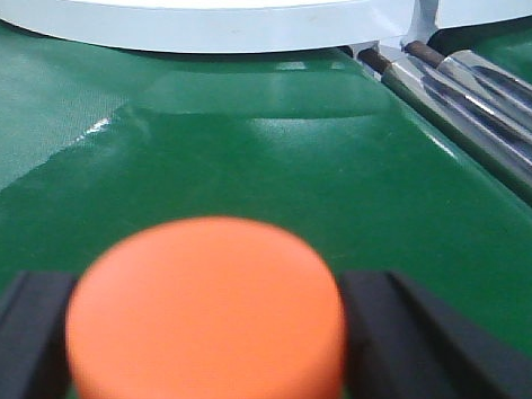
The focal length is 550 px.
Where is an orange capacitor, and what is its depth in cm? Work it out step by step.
Location: (205, 326)
Edge pixels: (67, 334), (344, 334)
Size in pixels = 344 - 67 = 277 px
Real size ≈ 4.4 cm
Depth = focal length * real size / size in pixels = 550 * 4.4 / 277 = 8.7 cm
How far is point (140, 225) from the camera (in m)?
0.23
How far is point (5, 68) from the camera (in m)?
0.37
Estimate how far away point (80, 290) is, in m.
0.10
